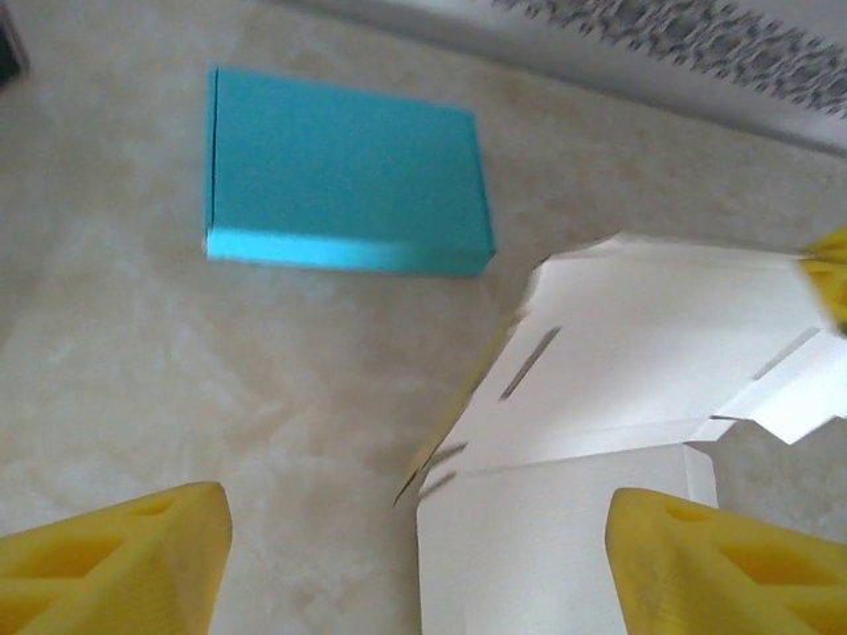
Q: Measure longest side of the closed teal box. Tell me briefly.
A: around 197 mm
